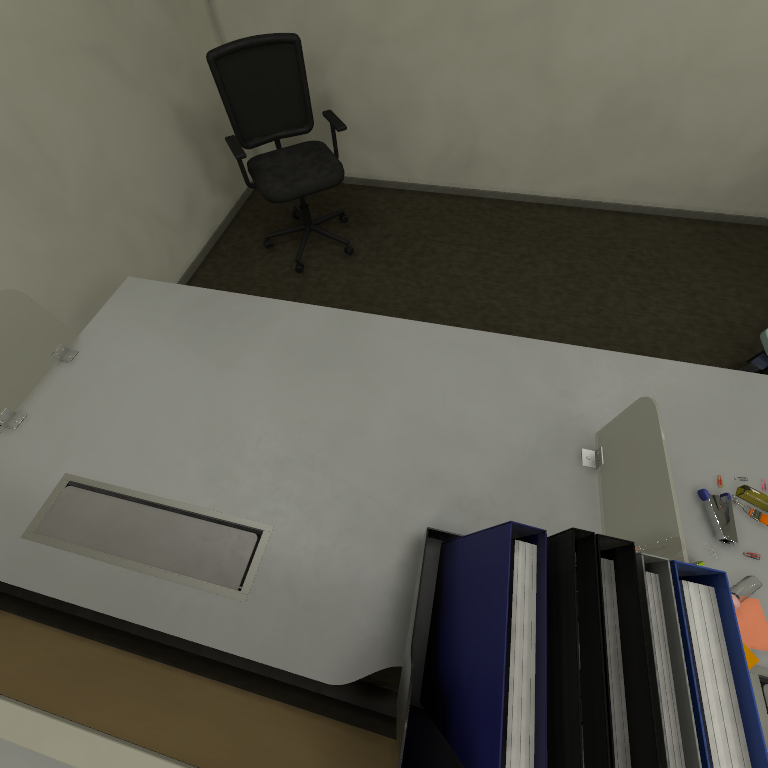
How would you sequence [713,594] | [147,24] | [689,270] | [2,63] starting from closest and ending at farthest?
[713,594] < [2,63] < [147,24] < [689,270]

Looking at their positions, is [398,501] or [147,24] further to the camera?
[147,24]

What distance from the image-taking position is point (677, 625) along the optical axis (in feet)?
1.22

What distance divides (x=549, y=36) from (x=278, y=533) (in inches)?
100.38

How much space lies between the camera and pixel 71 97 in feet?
4.63

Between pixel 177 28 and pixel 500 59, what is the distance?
66.62 inches

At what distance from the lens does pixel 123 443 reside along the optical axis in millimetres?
834

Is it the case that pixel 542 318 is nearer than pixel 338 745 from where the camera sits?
No

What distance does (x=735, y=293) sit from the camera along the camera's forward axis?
2.00 meters

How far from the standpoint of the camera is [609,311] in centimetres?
196.1

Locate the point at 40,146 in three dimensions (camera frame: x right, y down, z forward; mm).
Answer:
(-1301, -899, 1340)

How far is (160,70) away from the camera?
176.8cm

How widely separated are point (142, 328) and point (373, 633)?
38.73 inches

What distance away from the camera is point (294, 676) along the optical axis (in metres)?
0.70

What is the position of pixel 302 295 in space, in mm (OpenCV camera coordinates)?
(-484, -525, 2100)

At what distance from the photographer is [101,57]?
4.896 ft

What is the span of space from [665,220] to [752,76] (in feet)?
2.43

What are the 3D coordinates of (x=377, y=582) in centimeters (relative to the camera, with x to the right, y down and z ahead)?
(-1.2, 37.6, 67.1)

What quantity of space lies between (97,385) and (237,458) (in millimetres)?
458

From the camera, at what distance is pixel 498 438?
81.0 centimetres

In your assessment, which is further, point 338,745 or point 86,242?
point 86,242

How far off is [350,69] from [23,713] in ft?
9.20

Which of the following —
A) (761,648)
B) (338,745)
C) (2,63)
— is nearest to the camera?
(338,745)
